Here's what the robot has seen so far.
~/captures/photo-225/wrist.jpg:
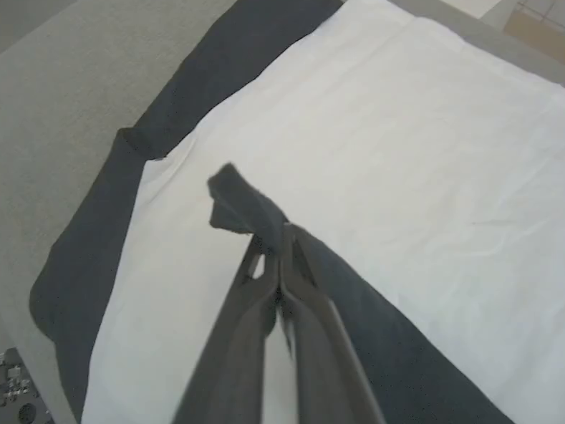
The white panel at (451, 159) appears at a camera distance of 26.4 centimeters.
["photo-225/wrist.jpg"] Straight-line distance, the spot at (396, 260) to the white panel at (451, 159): 9.1 centimeters.
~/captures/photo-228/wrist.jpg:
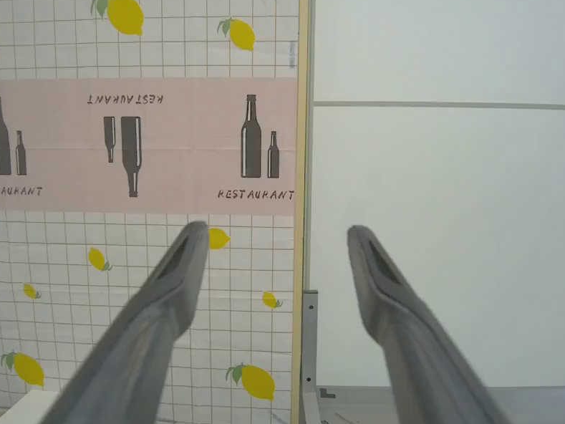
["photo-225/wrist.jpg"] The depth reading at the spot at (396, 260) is 23.5 centimeters.
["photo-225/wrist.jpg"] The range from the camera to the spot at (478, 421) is 18.6 centimeters.
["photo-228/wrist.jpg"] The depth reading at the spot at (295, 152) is 78.6 centimeters.
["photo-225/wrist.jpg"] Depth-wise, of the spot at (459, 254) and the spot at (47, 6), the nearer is the spot at (459, 254).
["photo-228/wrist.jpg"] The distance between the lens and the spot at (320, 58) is 91.5 centimeters.
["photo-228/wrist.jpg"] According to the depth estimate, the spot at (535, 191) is 96.8 centimeters from the camera.
